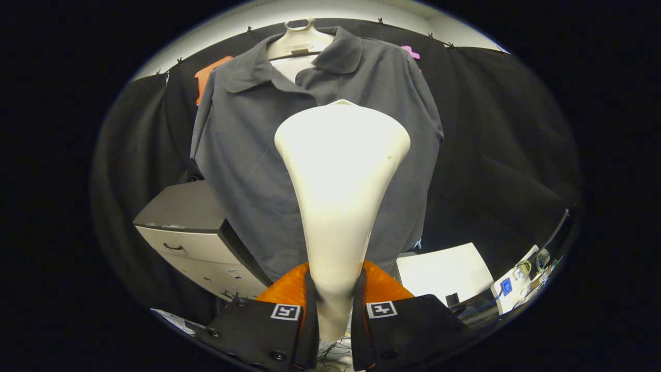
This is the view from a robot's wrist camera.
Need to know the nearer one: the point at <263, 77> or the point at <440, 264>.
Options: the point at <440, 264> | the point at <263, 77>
the point at <263, 77>

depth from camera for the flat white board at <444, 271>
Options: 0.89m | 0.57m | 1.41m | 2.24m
0.57m

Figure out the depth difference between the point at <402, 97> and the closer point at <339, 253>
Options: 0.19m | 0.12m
0.12m

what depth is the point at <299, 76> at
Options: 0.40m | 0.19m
0.19m

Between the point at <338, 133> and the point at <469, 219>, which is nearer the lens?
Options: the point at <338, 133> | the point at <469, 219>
the point at <338, 133>

